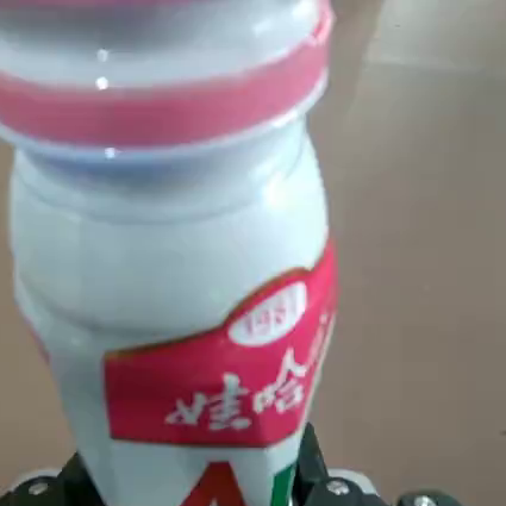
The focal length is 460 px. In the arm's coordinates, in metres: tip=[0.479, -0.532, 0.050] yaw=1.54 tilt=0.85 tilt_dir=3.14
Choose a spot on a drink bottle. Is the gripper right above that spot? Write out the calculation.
Drink bottle: at (175, 298)
Where the gripper would land: (216, 492)
Gap right in the image ≈ 0.007 m, after correcting for the viewing angle (in raw pixels, the point is left of the landing spot)
Gap up in the image ≈ -0.029 m, after correcting for the viewing angle (in raw pixels, the point is above the landing spot)
Image right, in the arm's axes = (cos(yaw), sin(yaw)) = (cos(1.54), sin(1.54)) = (0.031, 1.000)
Image up, in the arm's axes = (-sin(yaw), cos(yaw)) = (-1.000, 0.031)
Move = gap right × image right + gap up × image up = 0.007 × (0.031, 1.000) + (-0.029) × (-1.000, 0.031) = (0.029, 0.006) m
Target = tip + move = (0.479, -0.532) + (0.029, 0.006) = (0.508, -0.526) m
Length of the move = √(0.029² + 0.006²) = 0.030 m
Lined up (within 0.02 m)? 0.030 ≥ 0.02, so no
